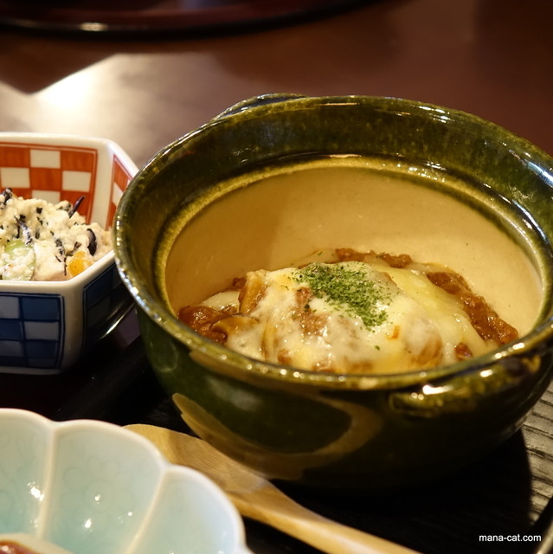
**Question:** Depth reading at the food with melted cheese? Round it.
**Answer:** 33 centimeters.

**Question:** Depth reading at the bowl handle at (x=468, y=388)? Round it.
**Answer:** 28 centimeters.

**Question:** Depth reading at pixel (x=163, y=229)? Round it.
**Answer:** 34 centimeters.

**Question:** Depth reading at pixel (x=9, y=312)? Round it.
**Answer:** 37 centimeters.

